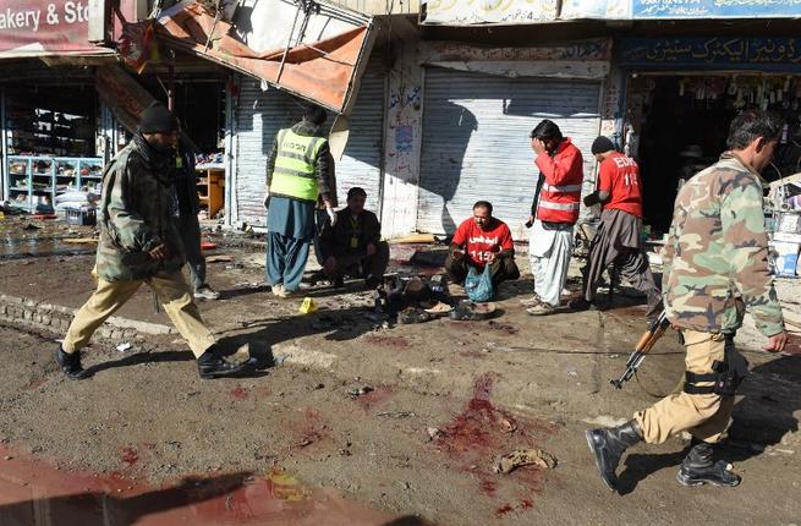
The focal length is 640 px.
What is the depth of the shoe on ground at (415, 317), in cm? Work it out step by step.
Opposite edges: (398, 317), (432, 315)
Actual span ≈ 29.4 cm
Span in the image = √((432 - 398)² + (317 - 315)²) = 34 px
Depth = focal length × actual span / span in the image = 640 × 29.4 / 34 = 553.4 cm
